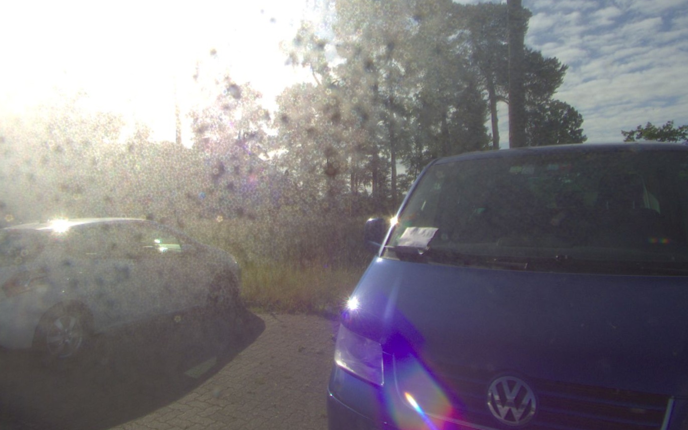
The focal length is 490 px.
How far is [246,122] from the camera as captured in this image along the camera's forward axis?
57.6m

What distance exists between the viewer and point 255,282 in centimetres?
828

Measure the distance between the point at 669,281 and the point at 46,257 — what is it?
5.18 metres

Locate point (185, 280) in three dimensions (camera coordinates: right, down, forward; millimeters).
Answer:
(-2122, 842, 6429)

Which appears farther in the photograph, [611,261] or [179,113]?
[179,113]

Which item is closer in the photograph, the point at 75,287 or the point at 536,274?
the point at 536,274

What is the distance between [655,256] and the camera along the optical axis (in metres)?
2.37

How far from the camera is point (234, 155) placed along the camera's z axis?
209ft

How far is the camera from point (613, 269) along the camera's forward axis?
90.3 inches

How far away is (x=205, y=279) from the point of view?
678 cm

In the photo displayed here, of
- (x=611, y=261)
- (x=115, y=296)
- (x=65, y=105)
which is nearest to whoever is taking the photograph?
(x=611, y=261)

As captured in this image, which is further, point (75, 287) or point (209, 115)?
point (209, 115)

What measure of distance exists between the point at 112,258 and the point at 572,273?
4842mm

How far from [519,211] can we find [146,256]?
4315 mm

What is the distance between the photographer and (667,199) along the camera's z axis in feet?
14.7

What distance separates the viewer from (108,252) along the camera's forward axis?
17.8 feet

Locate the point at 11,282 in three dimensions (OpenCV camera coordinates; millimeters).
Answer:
(-3265, 635, 4528)

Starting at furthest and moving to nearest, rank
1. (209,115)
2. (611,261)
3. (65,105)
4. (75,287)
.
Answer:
(209,115) → (65,105) → (75,287) → (611,261)

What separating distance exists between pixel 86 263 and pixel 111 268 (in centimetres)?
31

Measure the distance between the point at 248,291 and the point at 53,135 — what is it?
103 ft

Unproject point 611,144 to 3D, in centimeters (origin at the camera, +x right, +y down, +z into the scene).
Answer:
(169, -43, 336)

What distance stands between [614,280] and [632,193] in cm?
162

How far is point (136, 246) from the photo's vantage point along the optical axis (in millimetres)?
5825
